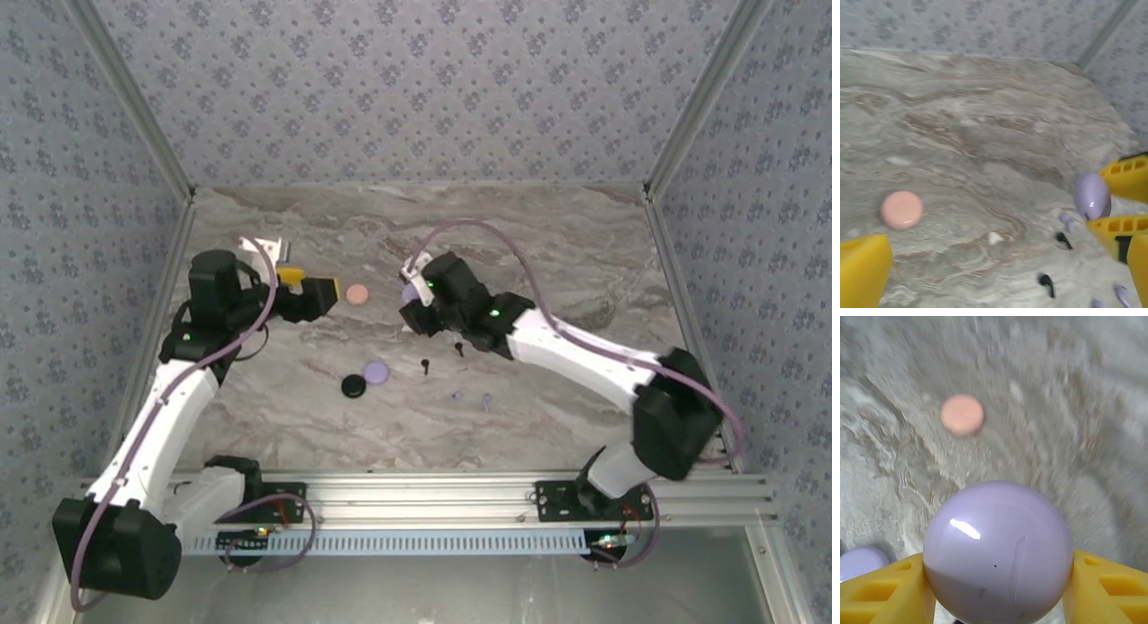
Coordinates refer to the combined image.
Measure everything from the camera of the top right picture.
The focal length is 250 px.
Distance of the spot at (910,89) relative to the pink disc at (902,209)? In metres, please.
0.246

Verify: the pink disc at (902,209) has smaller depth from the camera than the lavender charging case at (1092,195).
no

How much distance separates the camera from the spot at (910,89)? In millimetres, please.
470

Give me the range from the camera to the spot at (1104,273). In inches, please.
15.8

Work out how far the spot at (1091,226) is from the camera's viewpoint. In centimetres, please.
22.2

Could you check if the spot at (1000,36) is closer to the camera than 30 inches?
yes

